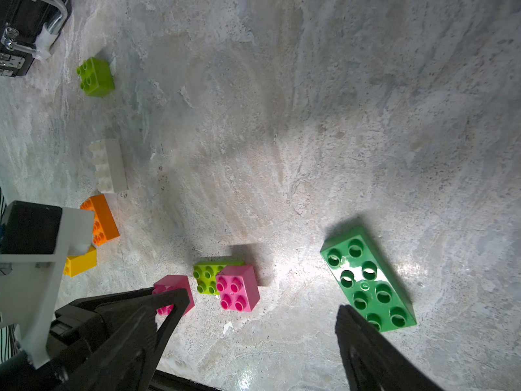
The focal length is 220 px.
> Depth reading at the yellow brick near [79, 262]?
Around 13.6 inches.
> Should you shift left or right to be lined up with the dark green oblong brick near [367, 281]?
The dark green oblong brick near [367, 281]? right.
> What is the distance that the fingertips are from the white brick near [108, 166]?
10.2 inches from the fingertips.
> Would the dark green oblong brick near [367, 281] remain out ahead of the end effector after it moves 1 inch forward? True or false?
true
> Operator check: the yellow brick near [79, 262] left or right of TCP?
From what I can see, left.
